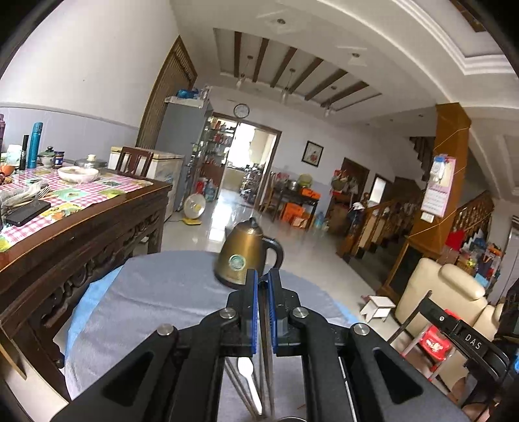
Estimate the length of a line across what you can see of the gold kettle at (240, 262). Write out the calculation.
True size ≈ 21.4 cm
Edges: (221, 282), (267, 236)
Size in the image = √((267 − 221)² + (282 − 236)²) = 65 px
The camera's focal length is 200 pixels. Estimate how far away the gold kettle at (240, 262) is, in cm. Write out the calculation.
Distance = focal length × true size ÷ size in the image = 200 × 21.4 ÷ 65 = 65.8 cm
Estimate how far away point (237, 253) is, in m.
0.623
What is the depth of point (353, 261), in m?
2.982
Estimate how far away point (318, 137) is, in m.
4.612
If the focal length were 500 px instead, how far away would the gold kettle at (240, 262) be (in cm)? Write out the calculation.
Distance = focal length × true size ÷ size in the image = 500 × 21.4 ÷ 65 = 164.6 cm
